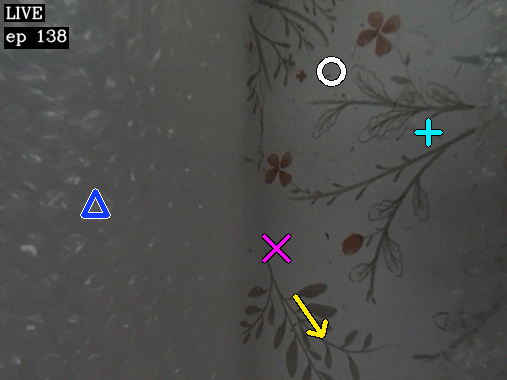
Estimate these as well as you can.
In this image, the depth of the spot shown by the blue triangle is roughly 120 mm.
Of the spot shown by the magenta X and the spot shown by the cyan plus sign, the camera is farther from the spot shown by the magenta X.
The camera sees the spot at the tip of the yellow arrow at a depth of 151 mm.
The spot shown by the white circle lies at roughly 158 mm from the camera.
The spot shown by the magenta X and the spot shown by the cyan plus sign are 62 mm apart.
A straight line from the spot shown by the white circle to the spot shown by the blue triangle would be 85 mm long.
